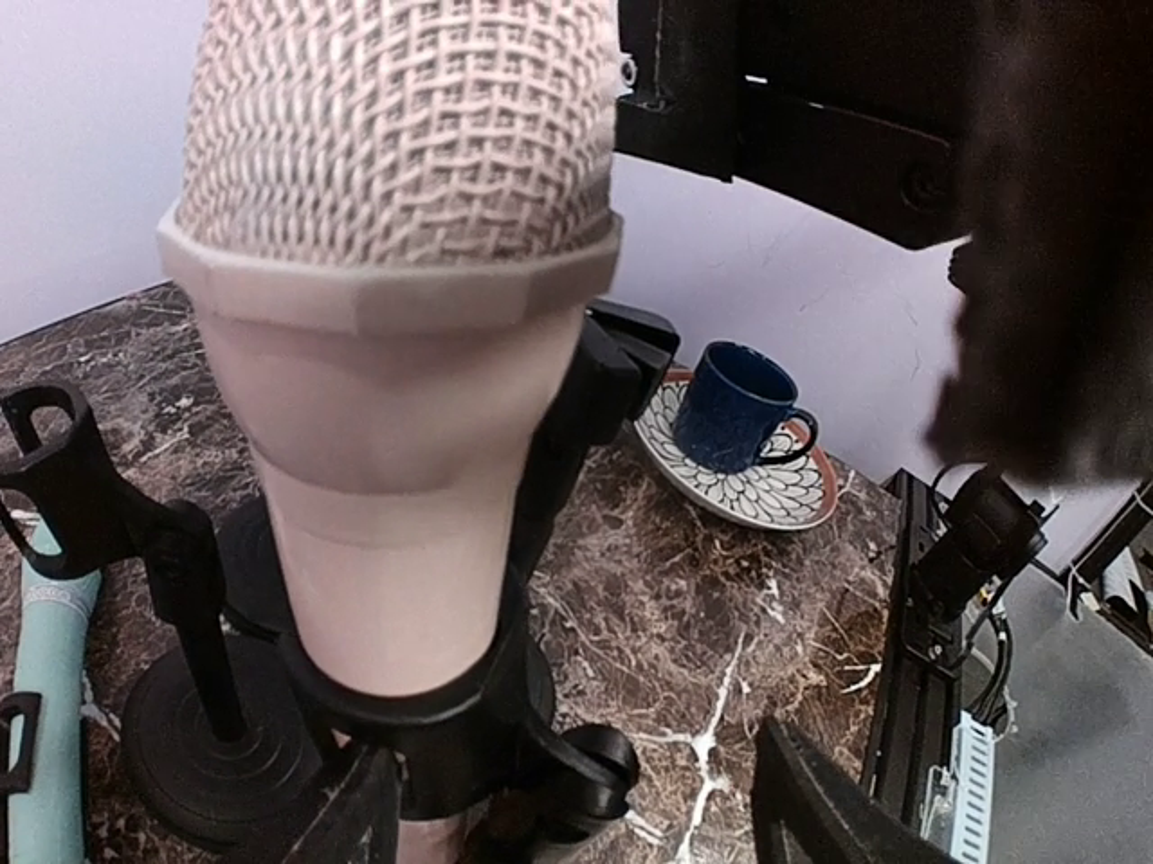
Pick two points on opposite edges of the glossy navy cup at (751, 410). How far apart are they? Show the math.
True size ~ 11.1 cm
Edges: (724, 475), (773, 362)
Apparent size = sqrt((773 - 724)**2 + (475 - 362)**2) = 123 px
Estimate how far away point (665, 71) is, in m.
0.099
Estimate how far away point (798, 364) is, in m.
0.688
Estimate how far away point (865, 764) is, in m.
0.336
